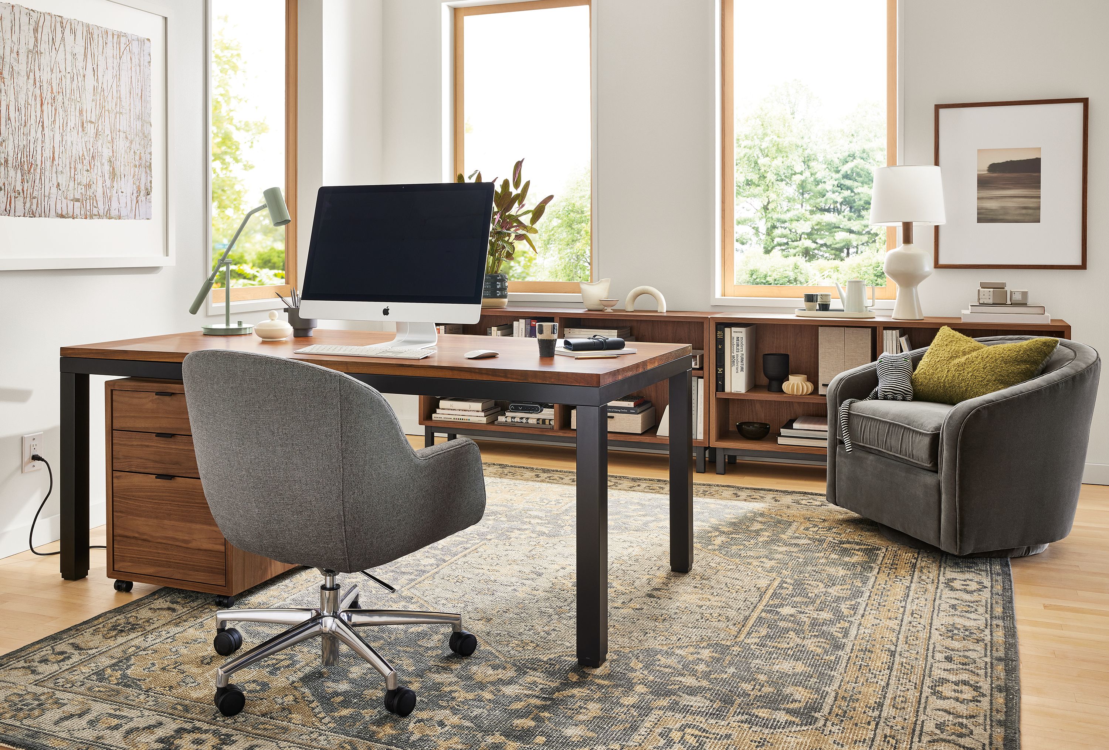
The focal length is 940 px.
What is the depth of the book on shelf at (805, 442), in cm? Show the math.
Edges: (777, 439), (828, 443)
Actual size ≈ 24.4 cm
Size in pixels = √((828 - 777)² + (443 - 439)²) = 51 px
Depth = focal length · actual size / size in pixels = 940 · 24.4 / 51 = 449.7 cm
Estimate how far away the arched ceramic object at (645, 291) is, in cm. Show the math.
Edges: (625, 301), (666, 303)
Actual size ≈ 21.1 cm
Size in pixels = √((666 - 625)² + (303 - 301)²) = 41 px
Depth = focal length · actual size / size in pixels = 940 · 21.1 / 41 = 483.8 cm
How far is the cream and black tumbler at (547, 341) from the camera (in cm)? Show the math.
Edges: (546, 322), (546, 357)
Actual size ≈ 9.8 cm
Size in pixels = 357 - 322 = 35 px
Depth = focal length · actual size / size in pixels = 940 · 9.8 / 35 = 263.2 cm
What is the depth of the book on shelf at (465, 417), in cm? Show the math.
Edges: (431, 416), (497, 416)
Actual size ≈ 35.6 cm
Size in pixels = 497 - 431 = 66 px
Depth = focal length · actual size / size in pixels = 940 · 35.6 / 66 = 507.0 cm
